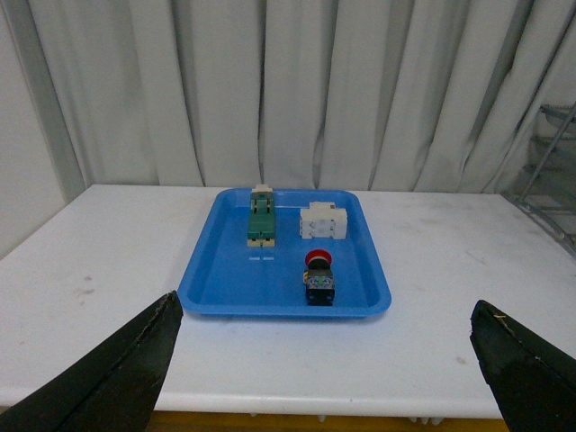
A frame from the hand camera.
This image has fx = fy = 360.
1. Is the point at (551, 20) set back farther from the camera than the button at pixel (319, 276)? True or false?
True.
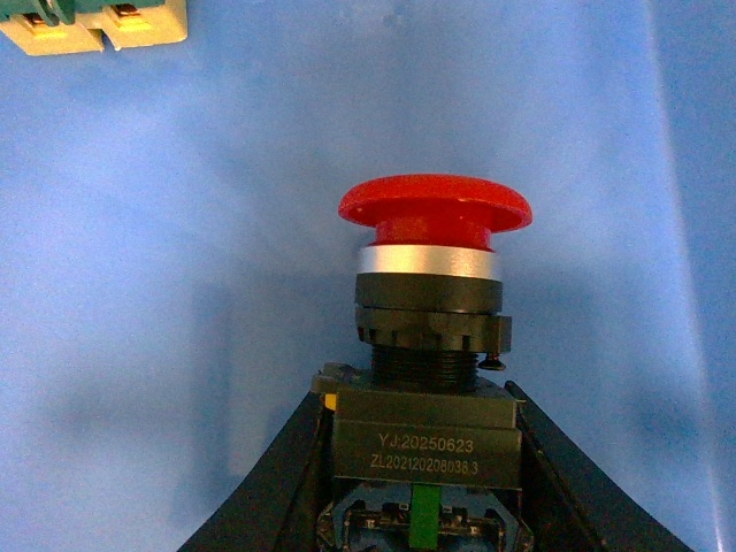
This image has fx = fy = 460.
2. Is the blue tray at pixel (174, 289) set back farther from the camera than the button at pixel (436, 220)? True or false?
True.
